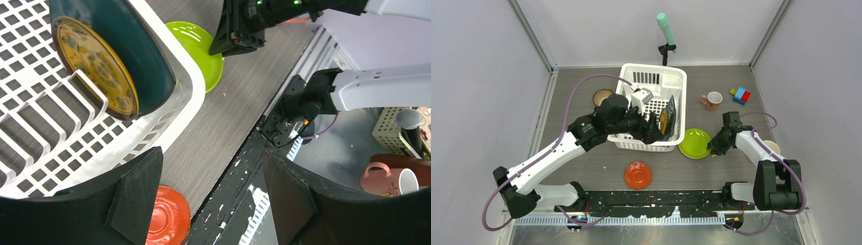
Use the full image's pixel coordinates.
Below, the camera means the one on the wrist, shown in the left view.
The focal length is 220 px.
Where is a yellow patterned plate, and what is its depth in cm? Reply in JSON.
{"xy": [96, 66], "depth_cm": 29.1}
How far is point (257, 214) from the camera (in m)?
0.464
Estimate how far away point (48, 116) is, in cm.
32.5
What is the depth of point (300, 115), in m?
0.482
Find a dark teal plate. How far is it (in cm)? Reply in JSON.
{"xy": [137, 56], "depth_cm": 24.2}
